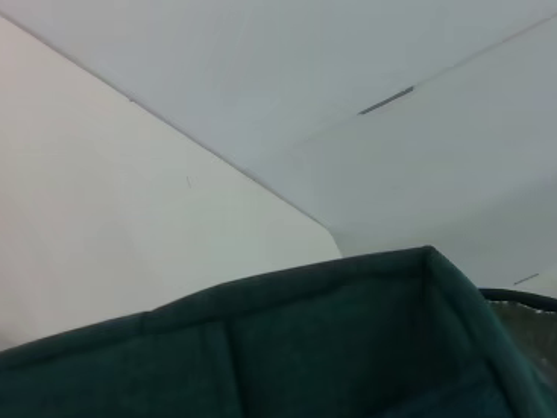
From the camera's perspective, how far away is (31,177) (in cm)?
43.1

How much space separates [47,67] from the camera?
0.494 metres

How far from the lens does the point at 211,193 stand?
638 mm

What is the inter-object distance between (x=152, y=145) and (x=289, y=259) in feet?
0.661

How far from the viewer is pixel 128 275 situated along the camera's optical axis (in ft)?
1.555

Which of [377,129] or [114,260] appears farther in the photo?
[377,129]

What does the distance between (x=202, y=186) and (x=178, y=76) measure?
0.093 metres

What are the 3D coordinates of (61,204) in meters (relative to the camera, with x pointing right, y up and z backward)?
(-0.101, 0.002, -0.445)

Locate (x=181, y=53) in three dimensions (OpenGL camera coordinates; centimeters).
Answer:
(-5.5, 8.8, -54.0)

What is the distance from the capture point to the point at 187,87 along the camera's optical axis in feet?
1.890

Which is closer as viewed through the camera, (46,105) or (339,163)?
(46,105)

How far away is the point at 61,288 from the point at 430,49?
0.309 meters

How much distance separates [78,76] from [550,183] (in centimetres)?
55.1

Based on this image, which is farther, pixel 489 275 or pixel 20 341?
pixel 489 275

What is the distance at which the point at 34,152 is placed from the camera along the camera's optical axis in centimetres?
44.3

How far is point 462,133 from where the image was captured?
748mm

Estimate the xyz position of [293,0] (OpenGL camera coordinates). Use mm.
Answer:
(9, 114, -520)

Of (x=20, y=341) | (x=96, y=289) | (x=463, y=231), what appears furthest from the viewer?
(x=463, y=231)

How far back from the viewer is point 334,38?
22.28 inches

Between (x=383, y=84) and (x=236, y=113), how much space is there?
0.338ft

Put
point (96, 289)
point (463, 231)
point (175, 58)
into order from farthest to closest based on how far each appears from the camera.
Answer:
point (463, 231) → point (175, 58) → point (96, 289)

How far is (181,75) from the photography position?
0.561 meters

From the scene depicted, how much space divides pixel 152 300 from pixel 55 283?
0.086 metres
